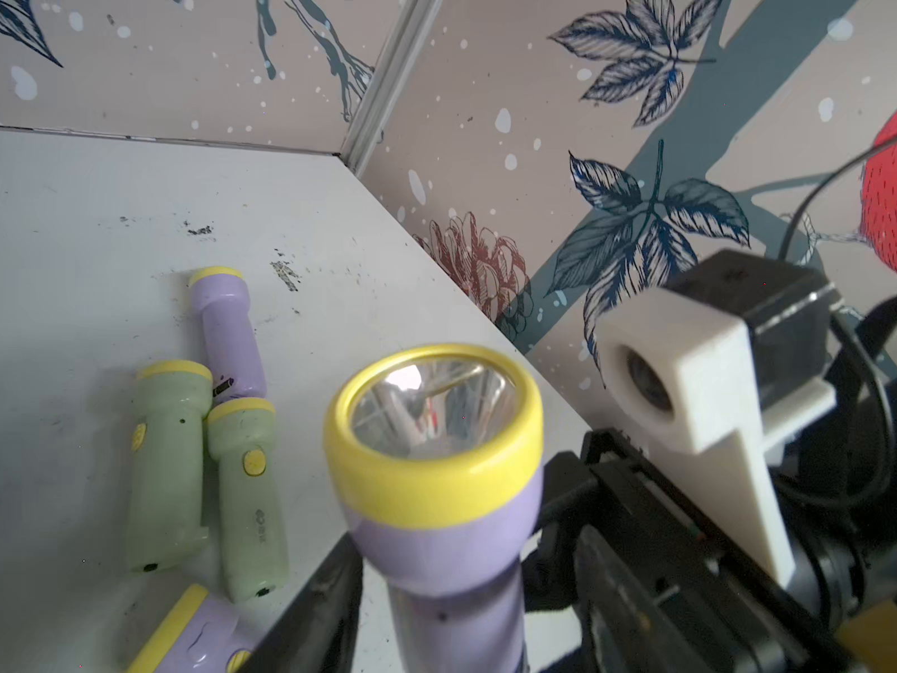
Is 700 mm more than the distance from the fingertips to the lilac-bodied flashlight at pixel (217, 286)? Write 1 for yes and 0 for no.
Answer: 1
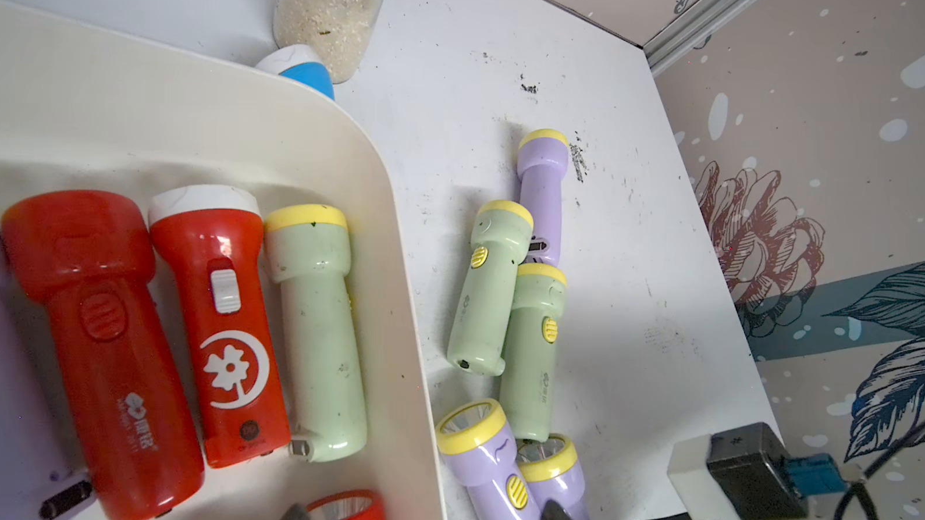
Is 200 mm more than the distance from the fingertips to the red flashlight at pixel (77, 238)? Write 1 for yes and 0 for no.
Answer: 1
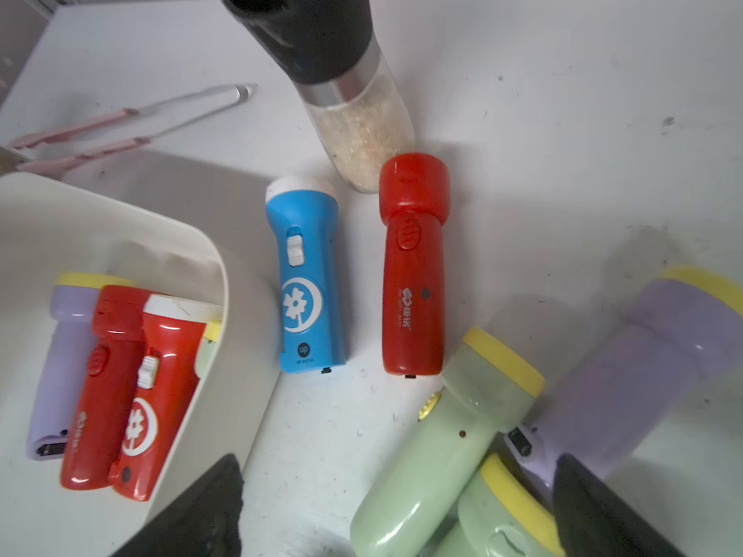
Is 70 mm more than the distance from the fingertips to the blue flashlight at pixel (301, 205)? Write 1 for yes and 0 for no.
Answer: 0
